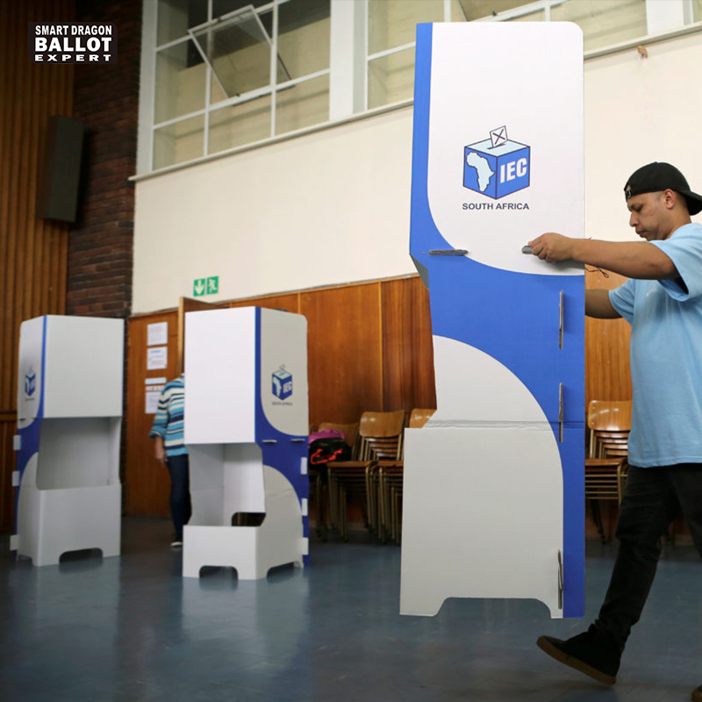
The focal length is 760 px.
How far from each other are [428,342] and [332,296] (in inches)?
41.2

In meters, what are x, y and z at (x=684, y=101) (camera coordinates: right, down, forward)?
(2.34, -1.75, 5.31)

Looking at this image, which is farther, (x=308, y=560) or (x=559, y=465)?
(x=308, y=560)

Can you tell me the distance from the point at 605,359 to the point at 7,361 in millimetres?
5348

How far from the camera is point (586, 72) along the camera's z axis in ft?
18.9

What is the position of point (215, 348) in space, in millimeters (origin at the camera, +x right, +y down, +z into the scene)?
(-788, -13, 4395)

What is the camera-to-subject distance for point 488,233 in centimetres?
187

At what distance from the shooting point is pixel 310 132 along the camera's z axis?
6.91 m

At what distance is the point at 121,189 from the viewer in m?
8.02

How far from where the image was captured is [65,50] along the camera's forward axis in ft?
26.9

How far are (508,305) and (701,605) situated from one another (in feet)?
7.23

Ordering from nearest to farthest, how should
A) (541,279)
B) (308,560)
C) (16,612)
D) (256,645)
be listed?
(541,279), (256,645), (16,612), (308,560)

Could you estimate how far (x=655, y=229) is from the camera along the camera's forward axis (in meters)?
2.13

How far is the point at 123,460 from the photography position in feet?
25.7

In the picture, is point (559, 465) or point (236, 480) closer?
point (559, 465)

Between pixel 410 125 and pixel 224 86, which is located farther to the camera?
pixel 224 86

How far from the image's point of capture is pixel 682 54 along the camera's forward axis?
17.5 feet

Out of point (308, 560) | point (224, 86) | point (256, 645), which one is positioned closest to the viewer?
point (256, 645)

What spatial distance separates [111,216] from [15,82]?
154 cm

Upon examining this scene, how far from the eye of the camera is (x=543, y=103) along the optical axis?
6.18ft

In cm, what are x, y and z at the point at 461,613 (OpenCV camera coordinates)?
(47, 112, 322)

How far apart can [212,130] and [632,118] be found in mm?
4168

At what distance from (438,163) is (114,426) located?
4.15m
